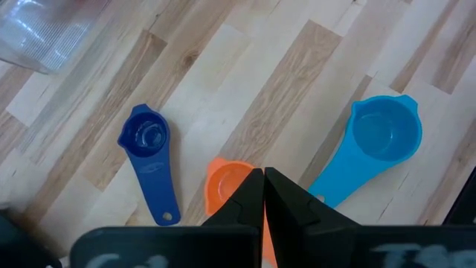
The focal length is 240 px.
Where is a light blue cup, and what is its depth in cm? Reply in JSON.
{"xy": [382, 138], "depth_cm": 25.7}
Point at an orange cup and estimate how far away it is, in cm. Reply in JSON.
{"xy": [227, 172], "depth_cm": 24.8}
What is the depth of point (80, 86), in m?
0.305
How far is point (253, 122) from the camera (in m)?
0.279
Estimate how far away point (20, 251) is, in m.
0.258
